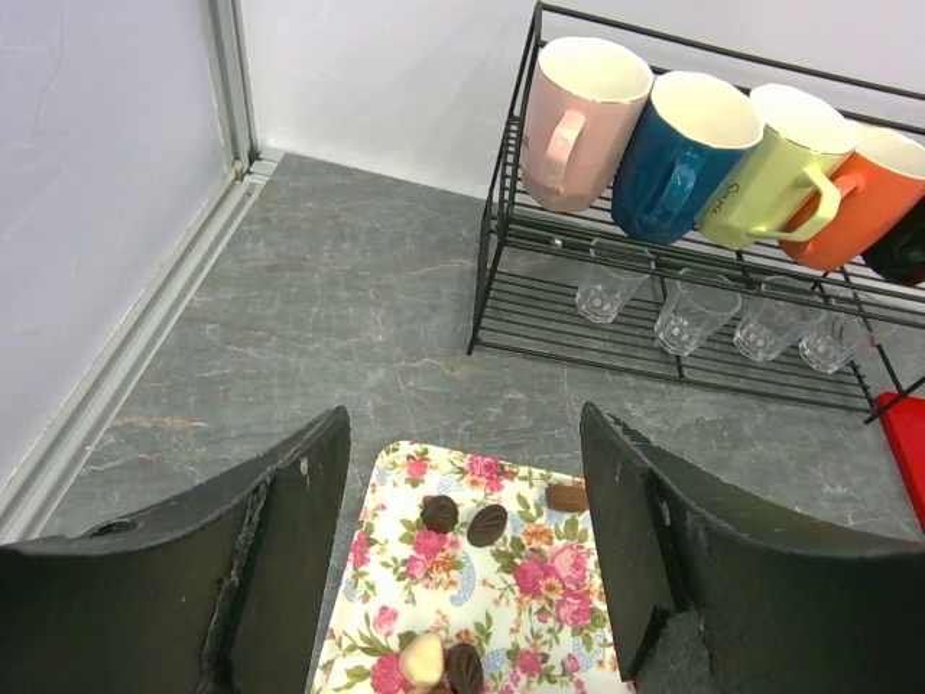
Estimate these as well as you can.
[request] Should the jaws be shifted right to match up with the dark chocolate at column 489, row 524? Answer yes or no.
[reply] yes
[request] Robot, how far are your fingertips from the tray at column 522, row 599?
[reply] 310 mm
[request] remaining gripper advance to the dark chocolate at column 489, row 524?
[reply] 90 mm
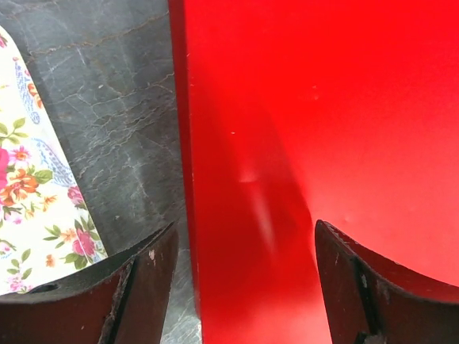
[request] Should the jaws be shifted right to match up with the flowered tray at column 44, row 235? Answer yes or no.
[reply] no
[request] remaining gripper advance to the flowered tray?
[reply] 11 mm
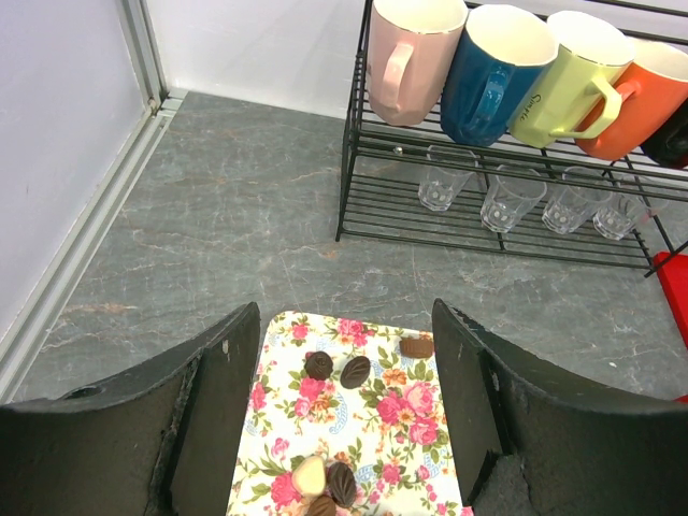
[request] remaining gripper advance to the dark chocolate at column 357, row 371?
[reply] 102 mm
